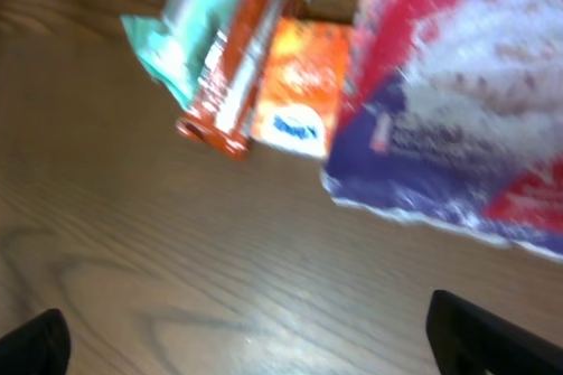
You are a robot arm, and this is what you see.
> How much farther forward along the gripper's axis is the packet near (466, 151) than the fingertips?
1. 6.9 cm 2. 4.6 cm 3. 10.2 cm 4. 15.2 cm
1
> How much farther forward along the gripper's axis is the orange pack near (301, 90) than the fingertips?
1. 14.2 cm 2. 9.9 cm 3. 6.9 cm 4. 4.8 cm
1
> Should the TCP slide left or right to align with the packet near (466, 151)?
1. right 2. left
1
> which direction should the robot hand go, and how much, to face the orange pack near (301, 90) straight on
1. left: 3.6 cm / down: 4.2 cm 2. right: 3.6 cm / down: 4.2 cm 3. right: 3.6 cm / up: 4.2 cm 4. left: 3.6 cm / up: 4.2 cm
3
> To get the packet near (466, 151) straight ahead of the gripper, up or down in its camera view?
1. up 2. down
1
